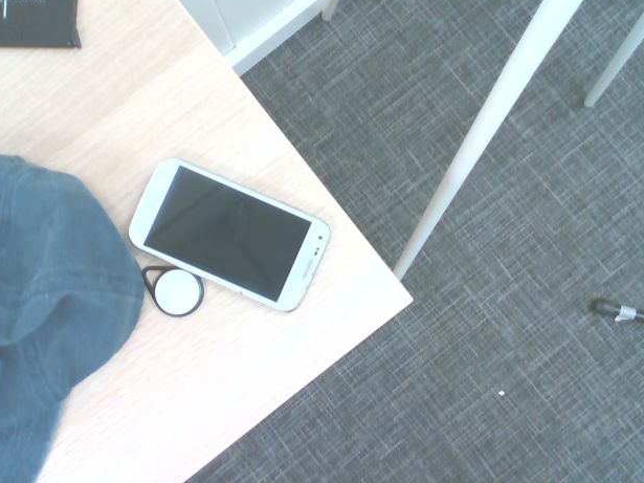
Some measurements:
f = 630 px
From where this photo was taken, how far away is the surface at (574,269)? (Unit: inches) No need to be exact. 44 in
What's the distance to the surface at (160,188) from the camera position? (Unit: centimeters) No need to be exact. 45 cm
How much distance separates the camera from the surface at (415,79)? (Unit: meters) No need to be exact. 1.17 m
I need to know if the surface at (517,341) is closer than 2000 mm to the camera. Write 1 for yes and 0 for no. 1
